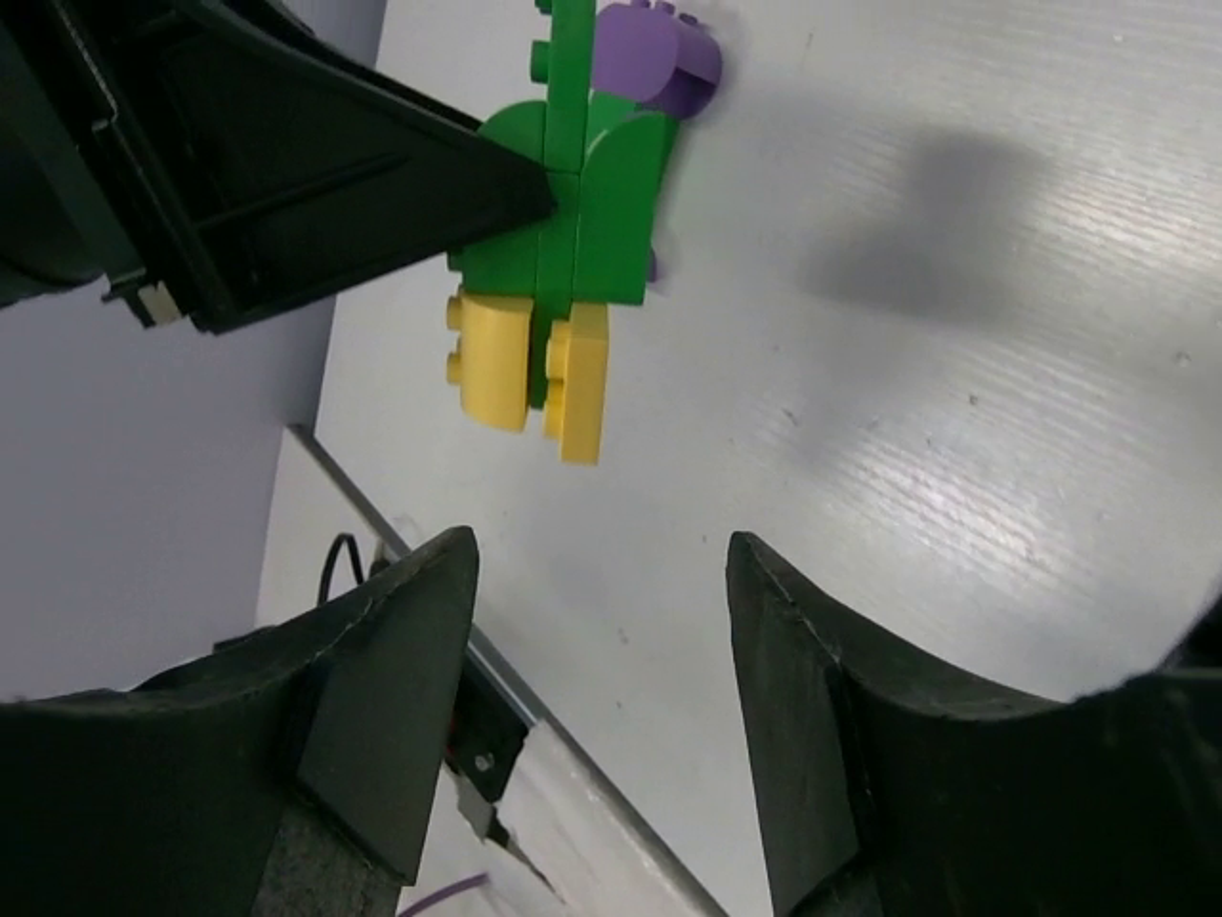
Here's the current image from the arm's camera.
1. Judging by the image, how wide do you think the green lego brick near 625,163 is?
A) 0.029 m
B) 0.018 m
B
